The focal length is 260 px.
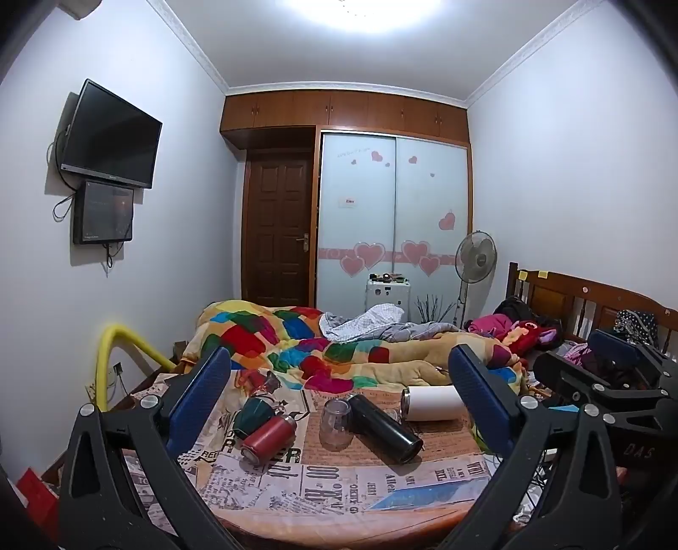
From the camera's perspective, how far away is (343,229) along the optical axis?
237.0 centimetres

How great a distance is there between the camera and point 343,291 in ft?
7.983

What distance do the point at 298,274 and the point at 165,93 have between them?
2362 mm

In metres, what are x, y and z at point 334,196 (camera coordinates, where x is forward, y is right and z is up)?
(2.330, -0.050, 0.701)

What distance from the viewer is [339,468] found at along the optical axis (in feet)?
1.260

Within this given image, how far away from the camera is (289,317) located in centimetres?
127.1

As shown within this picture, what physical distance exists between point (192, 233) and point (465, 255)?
224.1 cm

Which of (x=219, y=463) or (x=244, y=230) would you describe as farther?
(x=244, y=230)

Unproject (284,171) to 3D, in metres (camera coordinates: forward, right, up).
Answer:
(2.880, -0.656, 1.194)

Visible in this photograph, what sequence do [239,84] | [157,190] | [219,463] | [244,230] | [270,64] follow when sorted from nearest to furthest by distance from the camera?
[219,463] < [157,190] < [270,64] < [239,84] < [244,230]

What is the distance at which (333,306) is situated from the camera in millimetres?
2447

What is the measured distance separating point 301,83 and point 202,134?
1.094 meters

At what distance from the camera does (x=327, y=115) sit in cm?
217.6

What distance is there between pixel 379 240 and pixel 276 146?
167.9 centimetres

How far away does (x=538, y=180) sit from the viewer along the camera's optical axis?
1.294 m

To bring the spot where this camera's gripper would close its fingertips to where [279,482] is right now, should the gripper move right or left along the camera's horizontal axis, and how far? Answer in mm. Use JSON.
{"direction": "left", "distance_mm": 107}

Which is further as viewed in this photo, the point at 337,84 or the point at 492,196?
the point at 337,84

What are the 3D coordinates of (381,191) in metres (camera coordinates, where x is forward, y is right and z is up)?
(2.321, 0.378, 0.755)

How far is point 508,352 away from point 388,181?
188.4cm

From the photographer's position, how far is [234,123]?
2158mm

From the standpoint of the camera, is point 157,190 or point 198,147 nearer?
point 157,190

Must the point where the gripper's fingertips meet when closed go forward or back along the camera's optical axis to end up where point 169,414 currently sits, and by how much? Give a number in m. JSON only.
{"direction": "back", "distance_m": 0.061}

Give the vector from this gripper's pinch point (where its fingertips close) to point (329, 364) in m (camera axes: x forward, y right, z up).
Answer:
(0.830, -0.040, -0.320)

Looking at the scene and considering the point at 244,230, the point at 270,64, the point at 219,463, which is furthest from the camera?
the point at 244,230

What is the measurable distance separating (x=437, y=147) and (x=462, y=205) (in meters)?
0.632

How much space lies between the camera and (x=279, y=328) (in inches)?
45.52

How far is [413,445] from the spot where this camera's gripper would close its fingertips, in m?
0.402
